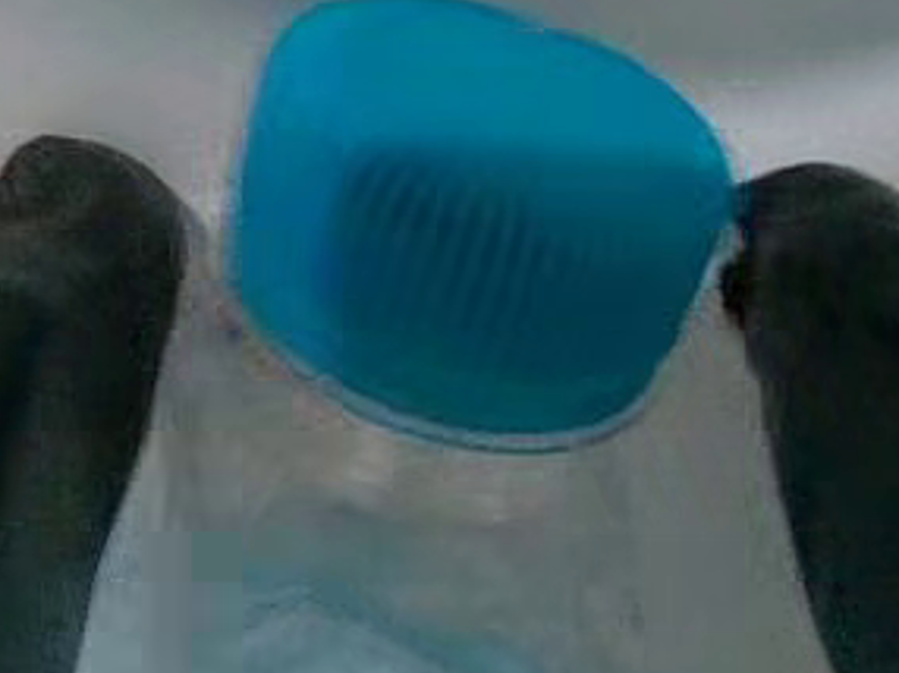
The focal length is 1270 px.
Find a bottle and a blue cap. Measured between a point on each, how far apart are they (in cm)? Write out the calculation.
Bottle: at (394, 479), depth ≈ 9.8 cm
Blue cap: at (479, 218), depth ≈ 8.9 cm
Difference in the image plane ≈ 2.1 cm
Depth difference = 9.8 − 8.9 = 0.9 cm
Distance = √(difference in the image plane² + depth difference²) = √(2.1² + 0.9²) = 2.3 cm
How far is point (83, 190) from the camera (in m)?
0.09
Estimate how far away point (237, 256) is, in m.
0.09
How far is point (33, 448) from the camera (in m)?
0.06
